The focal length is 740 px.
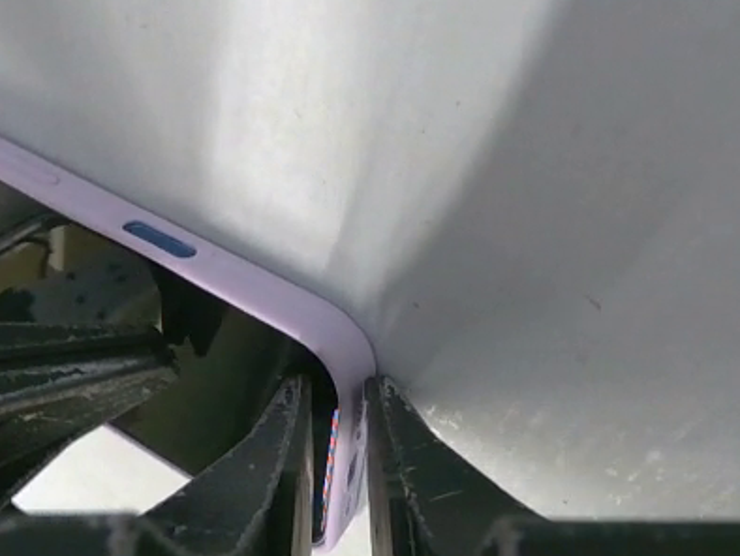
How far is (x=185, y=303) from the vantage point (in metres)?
0.16

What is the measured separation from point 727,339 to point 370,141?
2.55 inches

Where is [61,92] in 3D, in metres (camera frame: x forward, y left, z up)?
(0.168, 0.072, 0.043)

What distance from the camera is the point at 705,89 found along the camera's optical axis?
3.70 inches

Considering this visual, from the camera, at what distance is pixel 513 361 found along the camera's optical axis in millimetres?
134

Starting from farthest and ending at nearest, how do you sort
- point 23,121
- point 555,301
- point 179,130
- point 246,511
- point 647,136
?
point 23,121 → point 179,130 → point 555,301 → point 647,136 → point 246,511

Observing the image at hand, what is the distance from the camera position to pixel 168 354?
0.17 m

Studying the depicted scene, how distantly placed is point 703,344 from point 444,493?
0.05 m

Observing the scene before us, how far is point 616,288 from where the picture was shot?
0.12 metres

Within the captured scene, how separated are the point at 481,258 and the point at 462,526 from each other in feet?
0.20

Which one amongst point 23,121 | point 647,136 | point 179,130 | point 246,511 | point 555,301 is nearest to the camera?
point 246,511

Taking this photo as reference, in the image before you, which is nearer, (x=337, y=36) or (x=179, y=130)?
(x=337, y=36)

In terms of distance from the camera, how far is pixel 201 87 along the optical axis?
5.62 inches

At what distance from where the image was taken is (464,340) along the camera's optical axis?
13.8 cm

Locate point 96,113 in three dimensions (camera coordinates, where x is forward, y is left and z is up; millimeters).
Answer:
(165, 63, 38)

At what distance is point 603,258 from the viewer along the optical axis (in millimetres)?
114

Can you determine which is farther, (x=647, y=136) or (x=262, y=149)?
(x=262, y=149)

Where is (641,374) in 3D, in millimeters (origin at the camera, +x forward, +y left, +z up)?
(121, -44, -16)

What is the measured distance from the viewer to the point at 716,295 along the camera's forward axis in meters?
0.11

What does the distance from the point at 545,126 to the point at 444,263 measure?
3.3cm

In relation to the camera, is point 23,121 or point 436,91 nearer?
point 436,91

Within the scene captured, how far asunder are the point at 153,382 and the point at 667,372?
109 millimetres

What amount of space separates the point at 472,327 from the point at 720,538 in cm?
10.2
